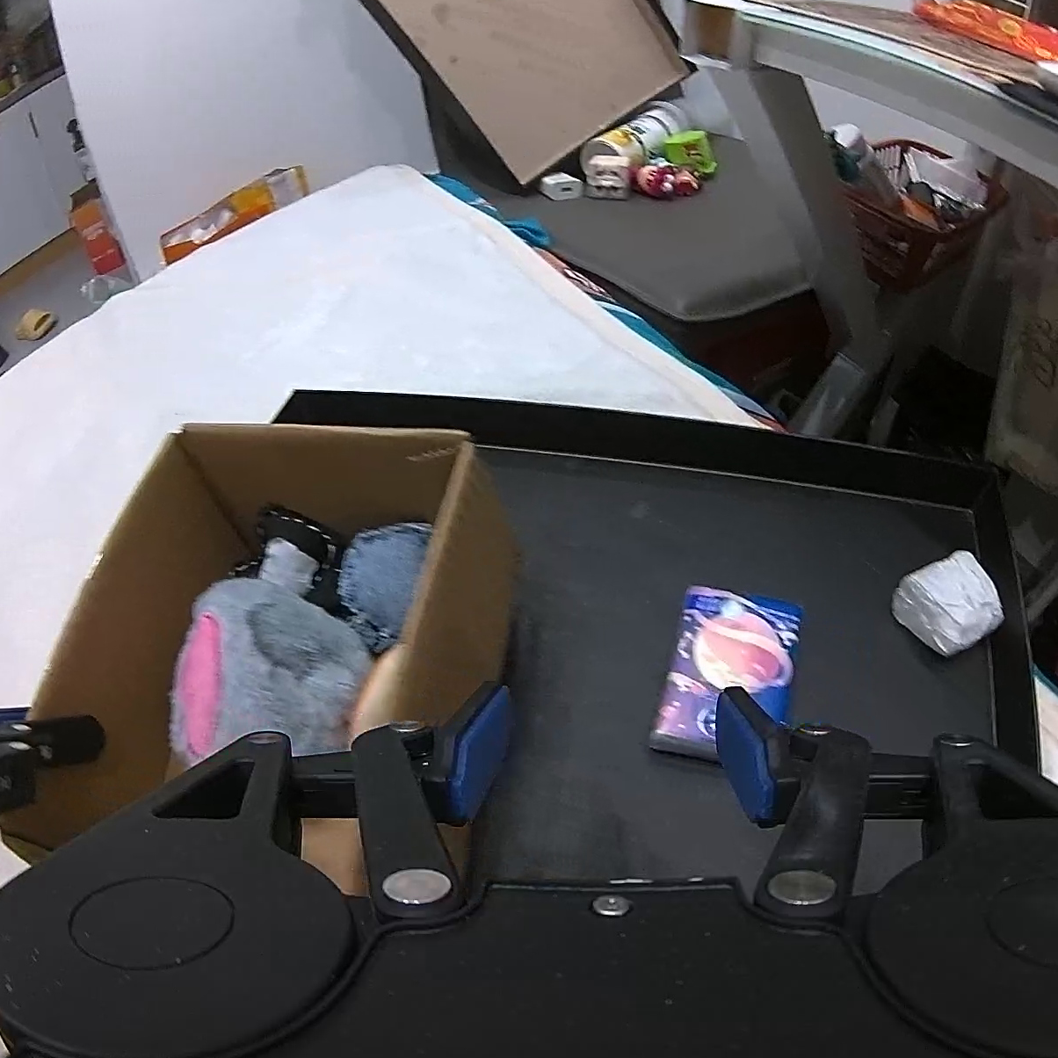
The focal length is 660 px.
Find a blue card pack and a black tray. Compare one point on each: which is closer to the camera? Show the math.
Blue card pack: pixel (733, 641), depth ≈ 27.0 cm
Black tray: pixel (626, 510), depth ≈ 33.9 cm
Comparison: 27.0 < 33.9
Answer: blue card pack
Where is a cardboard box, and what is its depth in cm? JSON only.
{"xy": [186, 521], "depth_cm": 25.9}
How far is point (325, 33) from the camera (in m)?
1.081
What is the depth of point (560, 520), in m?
0.337
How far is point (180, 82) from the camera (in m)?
0.943
